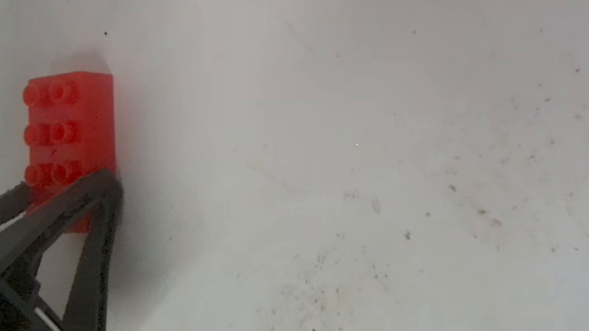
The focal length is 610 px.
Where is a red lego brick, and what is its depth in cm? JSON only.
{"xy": [71, 105], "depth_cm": 26.5}
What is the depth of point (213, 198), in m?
0.247
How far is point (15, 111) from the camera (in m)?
0.308
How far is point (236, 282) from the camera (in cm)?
24.0
